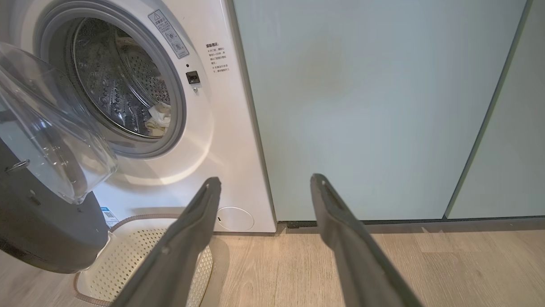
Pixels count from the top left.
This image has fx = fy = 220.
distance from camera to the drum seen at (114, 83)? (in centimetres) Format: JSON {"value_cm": 68.4}
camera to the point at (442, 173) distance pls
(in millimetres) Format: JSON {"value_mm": 458}
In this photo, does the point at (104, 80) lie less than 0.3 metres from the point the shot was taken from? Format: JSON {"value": false}
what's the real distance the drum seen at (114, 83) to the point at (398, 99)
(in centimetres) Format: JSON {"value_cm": 80.6}
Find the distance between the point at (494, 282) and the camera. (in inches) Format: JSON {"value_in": 18.5}
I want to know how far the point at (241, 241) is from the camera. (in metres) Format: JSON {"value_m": 0.651}
